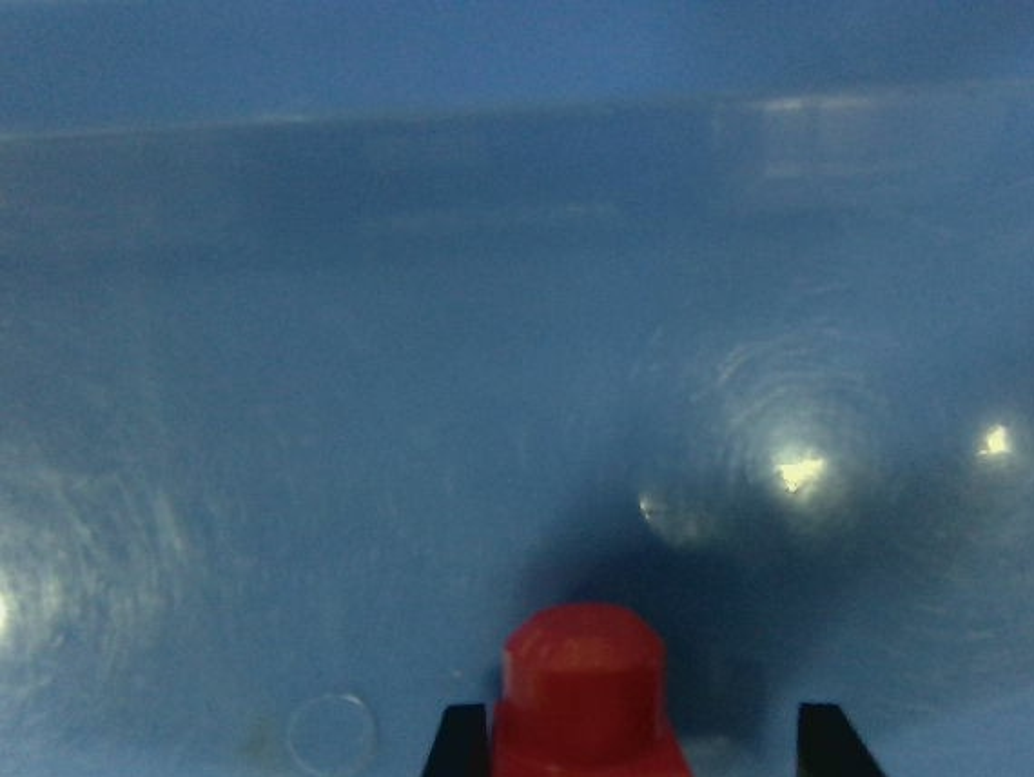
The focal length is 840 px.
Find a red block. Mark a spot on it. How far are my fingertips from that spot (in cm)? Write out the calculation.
Where the fingertips would meet: at (649, 740), depth ≈ 16.0 cm
Red block: at (590, 772), depth ≈ 13.0 cm
Forward = object depth - fingertip depth = 13.0 - 16.0 = -3.0 cm
Right of the fingertips ≈ -1.1 cm
Down from the fingertips ≈ -0.6 cm
Straight-line distance = sqrt(forward^2 + right^2 + down^2) = sqrt((-3.0)^2 + (-1.1)^2 + (-0.6)^2) = 3.3 cm
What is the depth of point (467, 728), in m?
0.143
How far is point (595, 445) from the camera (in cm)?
15.4
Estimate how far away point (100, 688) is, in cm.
15.1
